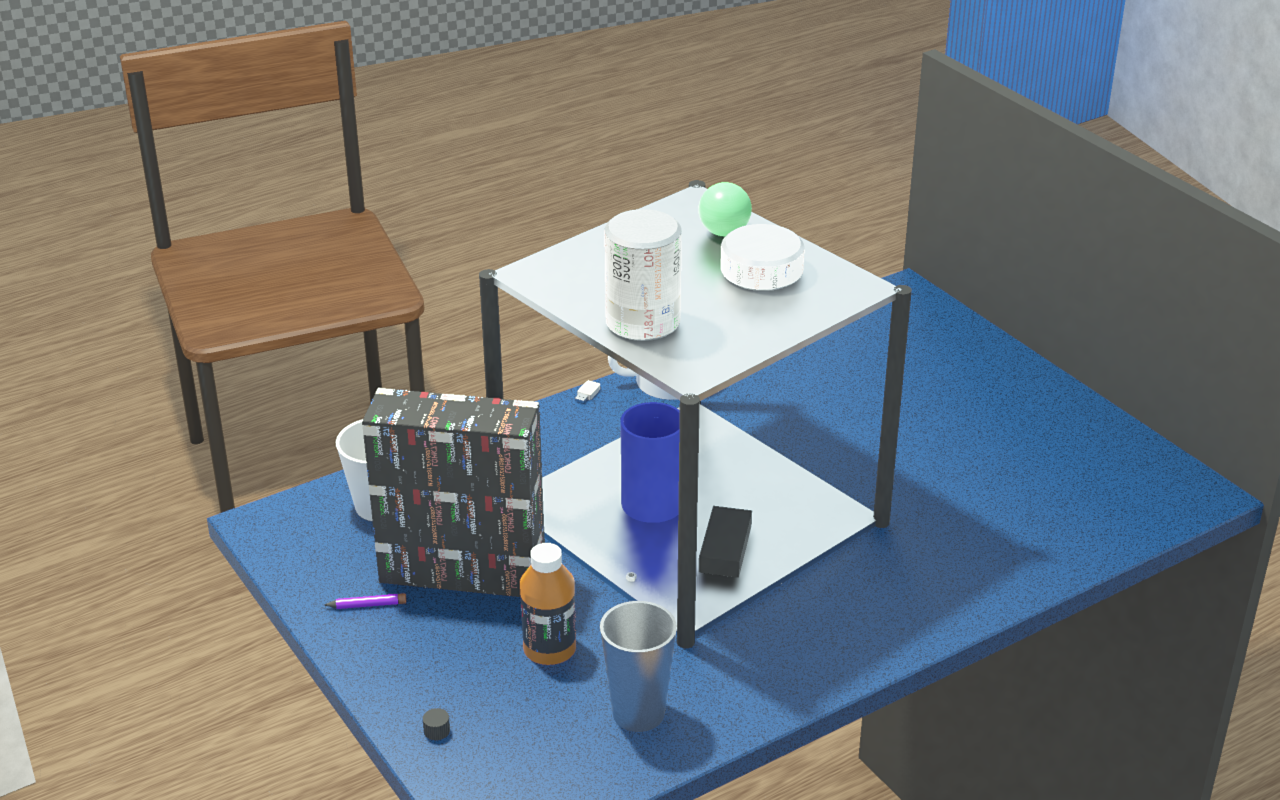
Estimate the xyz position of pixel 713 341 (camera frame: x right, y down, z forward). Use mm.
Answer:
(72, -57, 1812)

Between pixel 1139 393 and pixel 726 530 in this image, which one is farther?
pixel 1139 393

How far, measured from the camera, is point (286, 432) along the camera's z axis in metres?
3.83

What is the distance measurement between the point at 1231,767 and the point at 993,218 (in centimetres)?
121.4

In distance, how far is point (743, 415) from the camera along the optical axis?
2236 mm

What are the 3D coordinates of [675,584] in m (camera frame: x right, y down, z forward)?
(0.038, 0.196, 1.964)

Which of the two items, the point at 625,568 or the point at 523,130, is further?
the point at 523,130

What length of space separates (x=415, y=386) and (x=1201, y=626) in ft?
5.46

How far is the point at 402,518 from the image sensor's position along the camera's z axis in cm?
192.3

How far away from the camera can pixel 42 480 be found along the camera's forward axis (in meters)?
3.70

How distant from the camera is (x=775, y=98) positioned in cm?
514.4

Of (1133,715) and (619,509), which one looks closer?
(619,509)

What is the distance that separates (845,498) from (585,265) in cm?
41.2

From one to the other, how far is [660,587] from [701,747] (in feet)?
0.75

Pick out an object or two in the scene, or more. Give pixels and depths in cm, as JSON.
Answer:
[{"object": "can", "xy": [762, 257], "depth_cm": 187.6}, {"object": "mug", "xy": [650, 461], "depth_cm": 200.3}]

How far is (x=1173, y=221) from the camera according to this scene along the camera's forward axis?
207.4cm

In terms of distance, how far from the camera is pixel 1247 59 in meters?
4.45

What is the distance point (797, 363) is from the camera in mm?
2330
